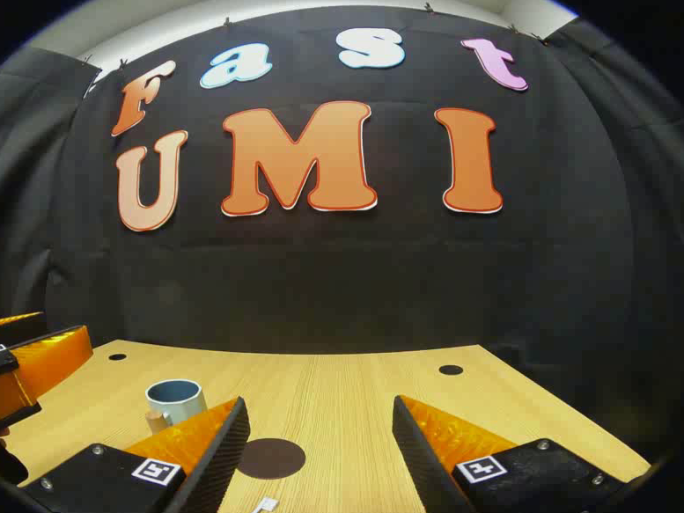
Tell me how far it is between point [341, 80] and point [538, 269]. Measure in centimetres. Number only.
67.5
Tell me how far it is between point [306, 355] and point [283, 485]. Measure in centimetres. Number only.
41.5
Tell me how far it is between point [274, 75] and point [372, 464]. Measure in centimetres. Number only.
88.9
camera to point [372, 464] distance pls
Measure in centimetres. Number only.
23.6
